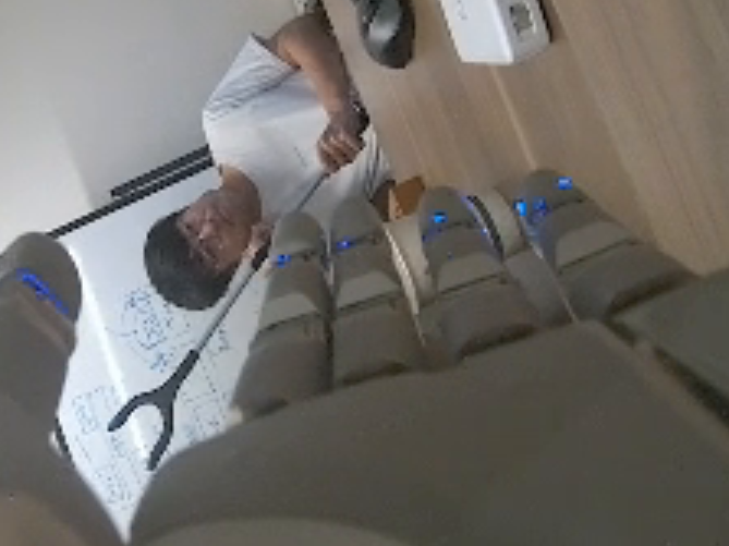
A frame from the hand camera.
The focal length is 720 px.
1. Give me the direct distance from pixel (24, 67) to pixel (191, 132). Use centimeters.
It's about 54.7 centimeters.
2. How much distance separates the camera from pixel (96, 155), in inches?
80.7 inches or so.
